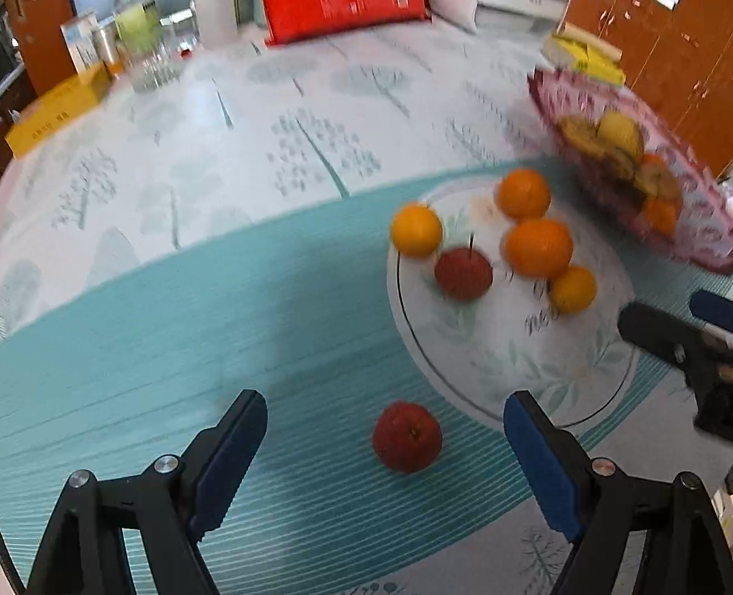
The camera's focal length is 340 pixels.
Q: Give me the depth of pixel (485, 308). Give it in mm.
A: 207
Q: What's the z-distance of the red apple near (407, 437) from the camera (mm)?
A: 146
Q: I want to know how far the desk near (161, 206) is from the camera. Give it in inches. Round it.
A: 9
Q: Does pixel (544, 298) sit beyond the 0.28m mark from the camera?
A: nope
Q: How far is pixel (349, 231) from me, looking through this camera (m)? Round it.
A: 0.23
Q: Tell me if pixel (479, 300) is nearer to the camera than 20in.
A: yep
